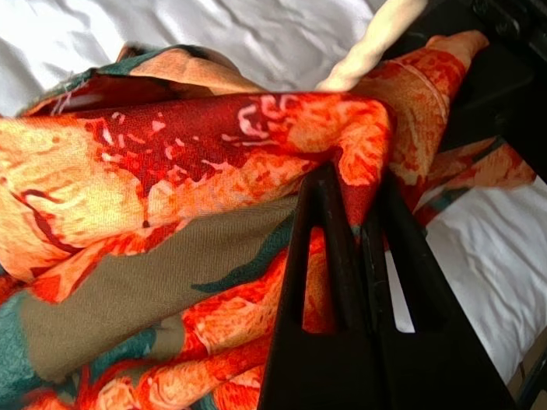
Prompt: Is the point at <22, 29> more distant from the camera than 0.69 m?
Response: no

